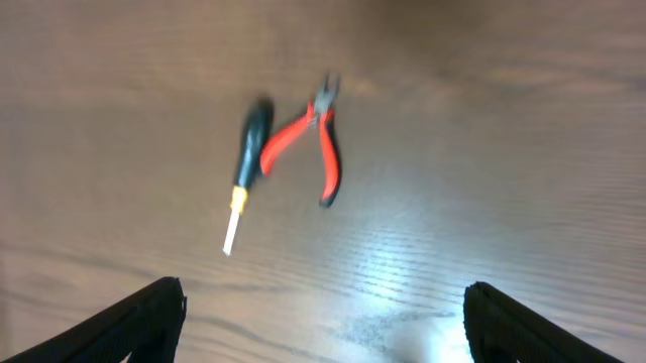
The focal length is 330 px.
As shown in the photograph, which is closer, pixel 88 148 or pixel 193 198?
pixel 193 198

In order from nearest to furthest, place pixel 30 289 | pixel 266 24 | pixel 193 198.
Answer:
pixel 266 24
pixel 193 198
pixel 30 289

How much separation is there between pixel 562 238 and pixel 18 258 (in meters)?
0.603

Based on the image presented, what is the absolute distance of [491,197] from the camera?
0.255 meters

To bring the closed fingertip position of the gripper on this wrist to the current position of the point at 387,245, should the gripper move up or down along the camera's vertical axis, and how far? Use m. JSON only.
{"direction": "down", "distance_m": 0.021}

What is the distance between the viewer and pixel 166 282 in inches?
3.42

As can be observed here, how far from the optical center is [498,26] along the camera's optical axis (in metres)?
0.237

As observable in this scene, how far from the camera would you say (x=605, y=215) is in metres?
0.236

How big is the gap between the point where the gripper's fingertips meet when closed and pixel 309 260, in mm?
215

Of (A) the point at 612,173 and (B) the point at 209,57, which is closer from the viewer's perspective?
(A) the point at 612,173

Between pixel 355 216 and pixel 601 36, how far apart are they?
217 mm

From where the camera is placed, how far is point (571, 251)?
24.5cm

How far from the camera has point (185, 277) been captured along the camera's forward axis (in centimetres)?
34.9

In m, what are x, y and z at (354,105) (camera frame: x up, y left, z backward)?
(0.064, -0.024, -0.273)

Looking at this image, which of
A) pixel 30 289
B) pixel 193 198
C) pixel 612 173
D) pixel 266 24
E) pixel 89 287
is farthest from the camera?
pixel 30 289

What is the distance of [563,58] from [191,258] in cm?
36.9

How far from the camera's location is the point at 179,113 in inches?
12.65

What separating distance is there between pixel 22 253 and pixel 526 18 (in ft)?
1.965

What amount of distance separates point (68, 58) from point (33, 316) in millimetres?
337

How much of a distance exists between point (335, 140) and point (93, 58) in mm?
276

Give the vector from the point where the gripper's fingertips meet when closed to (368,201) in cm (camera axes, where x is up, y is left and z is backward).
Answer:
(1.7, -3.8, -18.7)

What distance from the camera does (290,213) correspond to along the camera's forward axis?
30.4cm

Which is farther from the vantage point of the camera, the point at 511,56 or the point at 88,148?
the point at 88,148

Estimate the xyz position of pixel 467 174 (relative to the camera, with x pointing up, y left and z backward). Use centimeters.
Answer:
(0.6, -11.2, -25.7)

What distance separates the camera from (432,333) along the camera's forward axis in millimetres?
284

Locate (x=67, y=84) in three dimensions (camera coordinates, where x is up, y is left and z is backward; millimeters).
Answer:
(108, 284, -356)

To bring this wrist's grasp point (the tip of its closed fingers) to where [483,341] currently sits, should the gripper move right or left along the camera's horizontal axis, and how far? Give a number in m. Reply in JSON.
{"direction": "right", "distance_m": 0.042}
